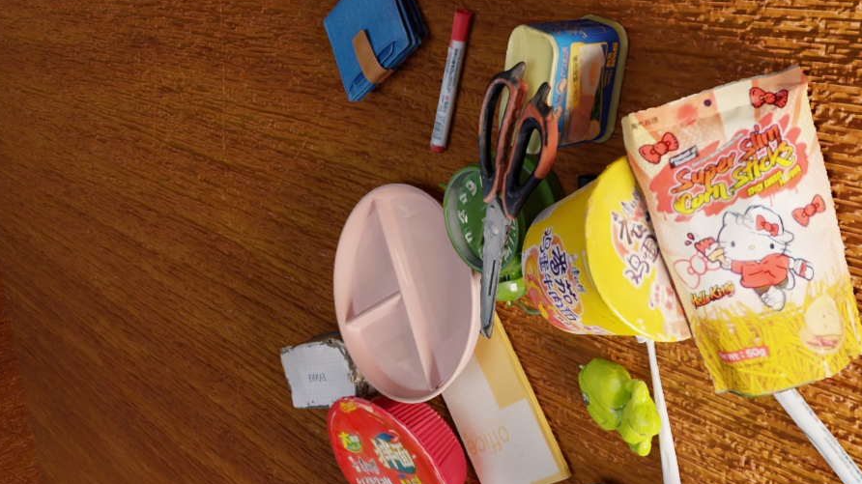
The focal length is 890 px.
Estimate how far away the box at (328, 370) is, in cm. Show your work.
Opposite edges: (293, 406), (369, 384)
True size across the line of sight ≈ 9.7 cm
Size in pixels = sqrt((369 - 293)^2 + (406 - 384)^2) = 79 px
Depth = focal length * true size / size in pixels = 890 * 9.7 / 79 = 109.3 cm
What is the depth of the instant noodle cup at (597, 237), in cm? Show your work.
Opposite edges: (616, 160), (679, 341)
True size across the line of sight ≈ 14.6 cm
Size in pixels = sqrt((679 - 616)^2 + (341 - 160)^2) = 192 px
Depth = focal length * true size / size in pixels = 890 * 14.6 / 192 = 67.7 cm
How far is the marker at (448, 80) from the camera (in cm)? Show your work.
Opposite edges: (464, 9), (437, 152)
True size across the line of sight ≈ 14.0 cm
Size in pixels = sqrt((464 - 437)^2 + (152 - 9)^2) = 146 px
Depth = focal length * true size / size in pixels = 890 * 14.0 / 146 = 85.3 cm
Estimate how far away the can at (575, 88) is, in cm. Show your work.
Opposite edges: (566, 20), (566, 146)
True size across the line of sight ≈ 10.0 cm
Size in pixels = 146 - 20 = 126 px
Depth = focal length * true size / size in pixels = 890 * 10.0 / 126 = 70.6 cm
